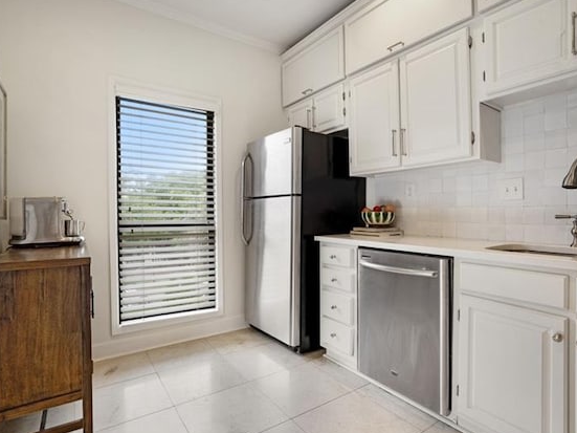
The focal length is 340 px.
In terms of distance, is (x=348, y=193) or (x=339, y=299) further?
(x=348, y=193)

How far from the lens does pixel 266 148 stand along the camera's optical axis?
2842 mm

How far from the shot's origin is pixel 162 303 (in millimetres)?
2883

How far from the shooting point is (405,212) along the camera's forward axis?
103 inches

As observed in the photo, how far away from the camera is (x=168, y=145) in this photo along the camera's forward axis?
9.52 ft

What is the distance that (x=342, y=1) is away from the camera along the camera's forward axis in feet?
8.82

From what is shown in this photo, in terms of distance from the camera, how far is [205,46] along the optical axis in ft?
10.0

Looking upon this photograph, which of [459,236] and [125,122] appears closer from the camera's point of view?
[459,236]

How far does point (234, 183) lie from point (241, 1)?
1.49m

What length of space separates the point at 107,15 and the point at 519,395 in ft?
11.6

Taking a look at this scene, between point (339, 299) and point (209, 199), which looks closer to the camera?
point (339, 299)

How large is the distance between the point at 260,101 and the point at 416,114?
170 cm

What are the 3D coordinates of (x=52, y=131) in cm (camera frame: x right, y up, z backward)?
(-166, 60, -245)

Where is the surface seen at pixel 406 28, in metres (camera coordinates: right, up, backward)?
(0.77, 1.22, -2.15)

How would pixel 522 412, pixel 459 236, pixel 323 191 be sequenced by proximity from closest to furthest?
pixel 522 412
pixel 459 236
pixel 323 191

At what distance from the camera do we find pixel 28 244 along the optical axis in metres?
2.06

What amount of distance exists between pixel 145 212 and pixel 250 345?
140 cm

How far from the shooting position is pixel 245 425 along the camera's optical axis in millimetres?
1749

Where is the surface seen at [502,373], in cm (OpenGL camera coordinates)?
(95, -70, -144)

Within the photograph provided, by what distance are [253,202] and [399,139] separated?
1.36 meters

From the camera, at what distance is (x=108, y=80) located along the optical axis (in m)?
2.63

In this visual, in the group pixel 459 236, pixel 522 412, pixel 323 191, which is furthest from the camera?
pixel 323 191

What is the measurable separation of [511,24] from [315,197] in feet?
5.18
